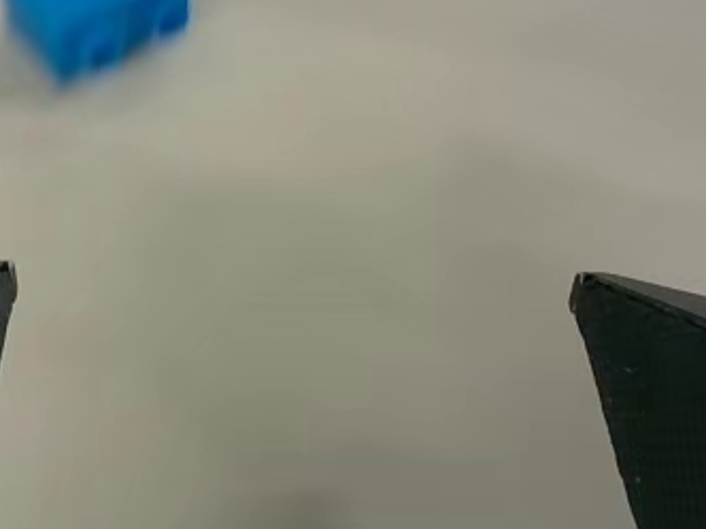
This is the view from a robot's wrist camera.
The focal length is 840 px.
### Compared with the point at <162, 9>, is the point at <694, 504> farther from the camera?
No

### Can you tell how far the point at <662, 466> is from the camera?
Roughly 8.7 centimeters.

### What distance is there between the point at <162, 9> and the point at <662, 466>?
They're about 11.8 centimeters apart.

### Which is at a greater distance from the camera, the point at <641, 445> or the point at <86, 156>?
Looks like the point at <86, 156>.

### In terms of distance from the camera, by what margin does the point at <101, 3> exceed the point at <296, 485>?
3.1 centimeters more distance.

